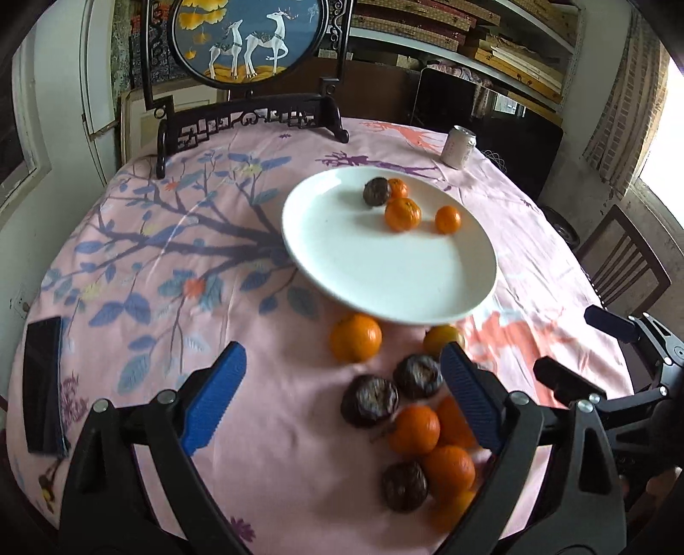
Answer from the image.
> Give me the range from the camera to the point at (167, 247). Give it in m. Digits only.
0.262
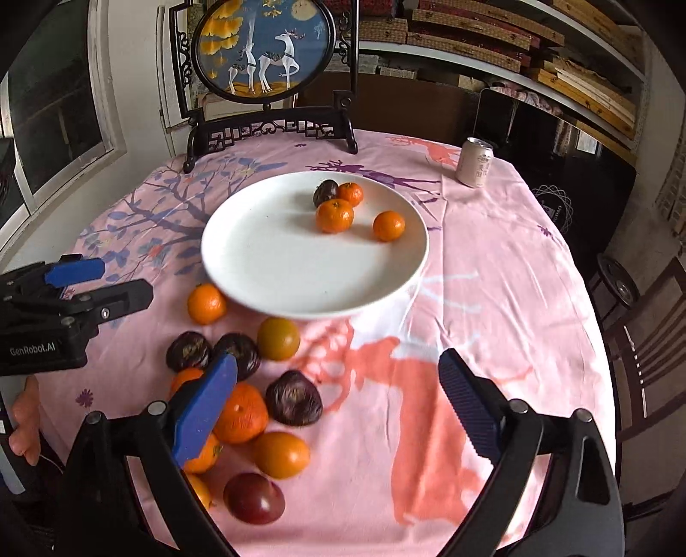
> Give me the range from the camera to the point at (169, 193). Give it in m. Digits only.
0.421
